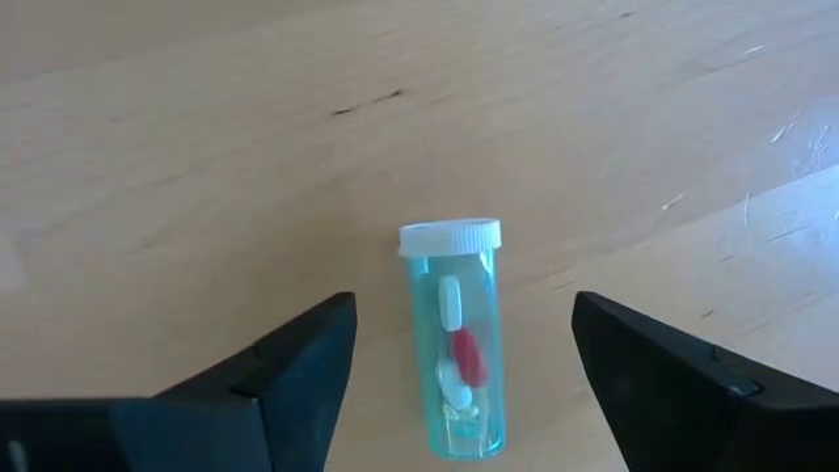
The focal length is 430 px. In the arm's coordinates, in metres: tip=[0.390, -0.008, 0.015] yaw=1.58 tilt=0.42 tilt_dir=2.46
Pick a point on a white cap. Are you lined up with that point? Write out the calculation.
White cap: at (450, 236)
Going straight down, the gripper lands at: (459, 312)
Gap right in the image ≈ -0.005 m
Gap up in the image ≈ 0.020 m
Image right, in the arm's axes = (cos(yaw), sin(yaw)) = (cos(1.58), sin(1.58)) = (-0.009, 1.000)
Image up, in the arm's axes = (-sin(yaw), cos(yaw)) = (-1.000, -0.009)
Move = gap right × image right + gap up × image up = -0.005 × (-0.009, 1.000) + 0.020 × (-1.000, -0.009) = (-0.020, -0.005) m
Goal = tip + move = (0.390, -0.008) + (-0.020, -0.005) = (0.370, -0.013) m
Distance to move = √((-0.020)² + (-0.005)²) = 0.021 m
Lined up (within 0.02 m)? 0.021 ≥ 0.02, so no
